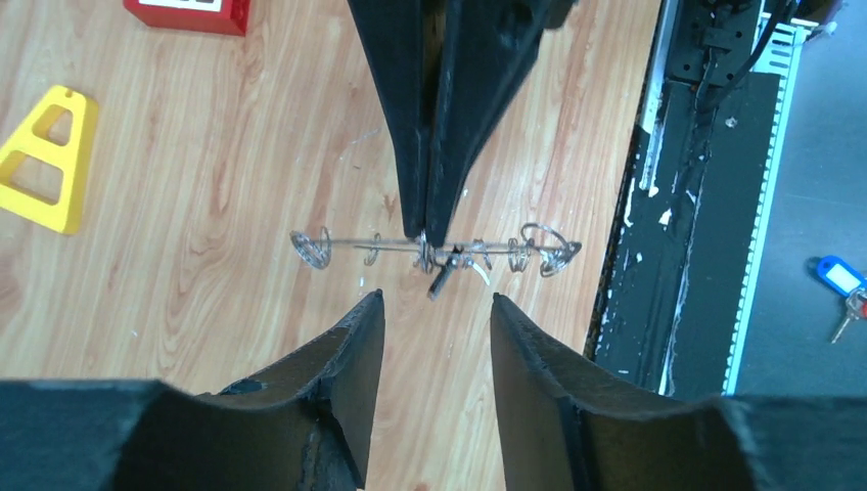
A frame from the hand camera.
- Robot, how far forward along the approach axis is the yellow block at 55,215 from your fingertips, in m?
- 0.194 m
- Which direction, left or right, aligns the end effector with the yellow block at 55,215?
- left
